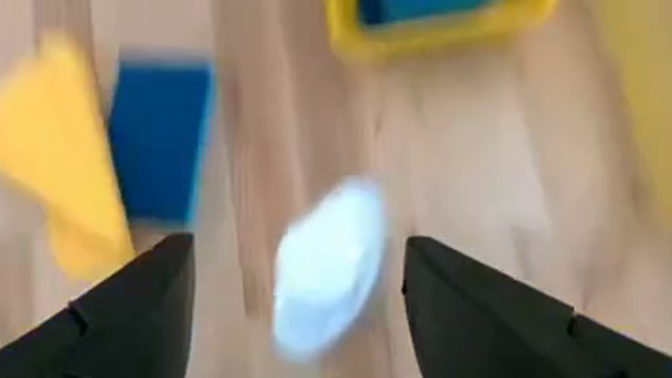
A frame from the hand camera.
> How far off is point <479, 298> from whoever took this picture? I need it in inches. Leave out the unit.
3.3
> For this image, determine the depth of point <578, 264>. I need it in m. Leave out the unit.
0.356
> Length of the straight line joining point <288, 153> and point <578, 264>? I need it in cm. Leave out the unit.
17.2
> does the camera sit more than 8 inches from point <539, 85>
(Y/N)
Y
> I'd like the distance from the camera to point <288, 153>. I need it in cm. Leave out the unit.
38.0
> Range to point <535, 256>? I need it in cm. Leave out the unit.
35.8
